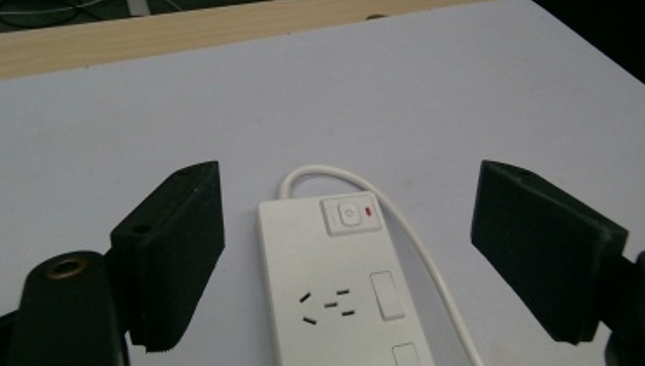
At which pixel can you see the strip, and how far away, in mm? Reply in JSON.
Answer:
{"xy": [338, 313], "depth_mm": 217}

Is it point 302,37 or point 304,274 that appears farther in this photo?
point 302,37

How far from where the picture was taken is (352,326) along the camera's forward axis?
214 mm

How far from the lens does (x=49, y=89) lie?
1.030ft

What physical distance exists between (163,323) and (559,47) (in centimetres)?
57.5

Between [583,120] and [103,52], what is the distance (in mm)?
505

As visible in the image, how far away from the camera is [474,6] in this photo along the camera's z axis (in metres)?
0.511

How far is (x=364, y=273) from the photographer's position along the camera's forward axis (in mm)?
234

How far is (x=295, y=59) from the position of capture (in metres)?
0.384

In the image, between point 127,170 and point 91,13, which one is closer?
point 127,170

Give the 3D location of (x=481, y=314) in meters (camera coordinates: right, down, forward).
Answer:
(0.108, 0.090, 0.255)

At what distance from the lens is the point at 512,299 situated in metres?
0.266

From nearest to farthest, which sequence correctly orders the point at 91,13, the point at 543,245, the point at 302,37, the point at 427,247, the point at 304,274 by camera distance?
the point at 543,245, the point at 304,274, the point at 427,247, the point at 302,37, the point at 91,13

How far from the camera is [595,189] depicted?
1.132ft

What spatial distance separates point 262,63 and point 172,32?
0.376 feet

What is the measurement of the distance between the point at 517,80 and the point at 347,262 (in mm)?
325

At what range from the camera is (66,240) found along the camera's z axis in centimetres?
24.3

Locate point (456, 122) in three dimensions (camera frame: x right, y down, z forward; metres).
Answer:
(0.131, -0.059, 0.365)
